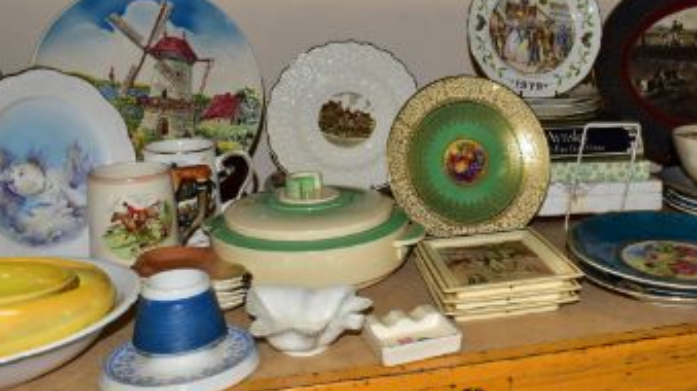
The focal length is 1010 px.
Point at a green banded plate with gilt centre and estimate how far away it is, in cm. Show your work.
Pixel: (467, 157)
Edge pixels: (401, 112), (539, 206)
Apparent size = √((539 - 401)² + (206 - 112)²) = 167 px
Physical size ≈ 23.3 cm
Distance from the camera = focal length × physical size / apparent size = 1010 × 23.3 / 167 = 140.9 cm
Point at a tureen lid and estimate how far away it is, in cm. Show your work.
Pixel: (307, 210)
Edge pixels: (223, 217), (391, 206)
Apparent size = √((391 - 223)² + (217 - 206)²) = 168 px
Physical size ≈ 21.0 cm
Distance from the camera = focal length × physical size / apparent size = 1010 × 21.0 / 168 = 126.2 cm
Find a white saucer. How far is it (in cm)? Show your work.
Pixel: (186, 373)
Edge pixels: (99, 385), (258, 359)
Apparent size = √((258 - 99)² + (385 - 359)²) = 161 px
Physical size ≈ 17.1 cm
Distance from the camera = focal length × physical size / apparent size = 1010 × 17.1 / 161 = 107.3 cm
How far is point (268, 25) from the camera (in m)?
1.605
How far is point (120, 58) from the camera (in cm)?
148.3
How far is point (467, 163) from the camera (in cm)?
139.9
